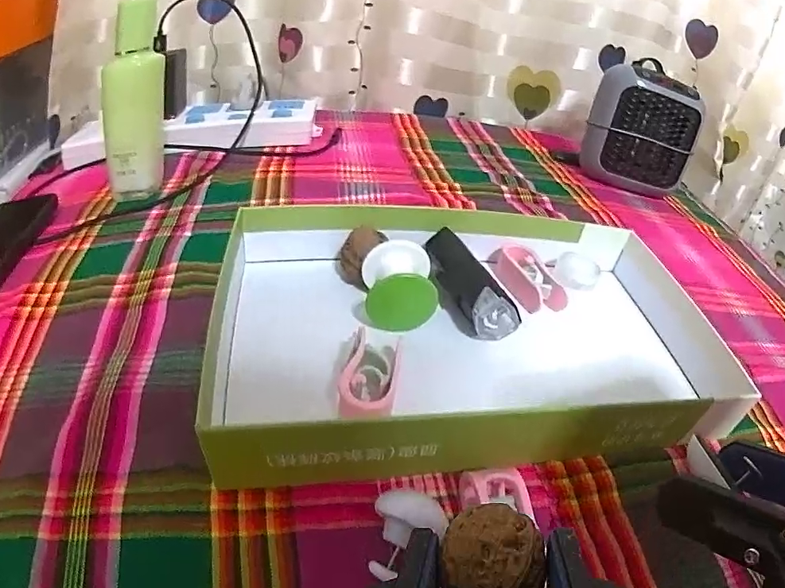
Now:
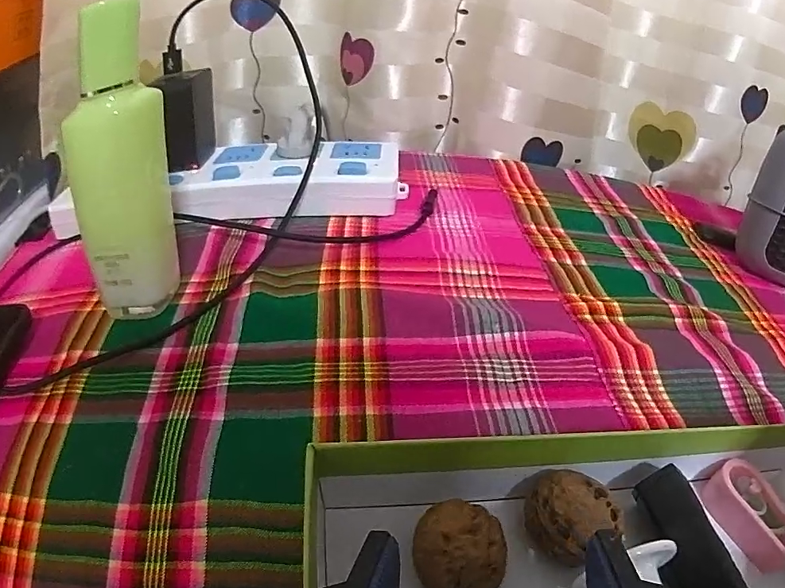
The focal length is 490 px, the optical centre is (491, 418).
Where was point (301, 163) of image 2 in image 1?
[247, 111]
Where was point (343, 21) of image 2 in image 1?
[281, 15]
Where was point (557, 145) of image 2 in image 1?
[443, 101]
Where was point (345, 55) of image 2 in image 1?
[282, 40]
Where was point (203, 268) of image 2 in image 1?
[178, 174]
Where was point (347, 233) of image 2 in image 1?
[276, 152]
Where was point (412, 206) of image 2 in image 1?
[323, 139]
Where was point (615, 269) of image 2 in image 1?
[466, 170]
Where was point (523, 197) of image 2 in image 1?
[407, 133]
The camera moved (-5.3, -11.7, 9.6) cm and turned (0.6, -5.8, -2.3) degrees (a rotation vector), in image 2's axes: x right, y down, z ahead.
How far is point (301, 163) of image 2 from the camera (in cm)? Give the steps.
Same point in image 1: (247, 111)
Lens distortion: too large to triangulate
Estimated depth ≈ 26.6 cm
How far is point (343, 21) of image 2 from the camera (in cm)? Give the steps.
Same point in image 1: (281, 15)
Lens distortion: too large to triangulate
Estimated depth ≈ 29.3 cm
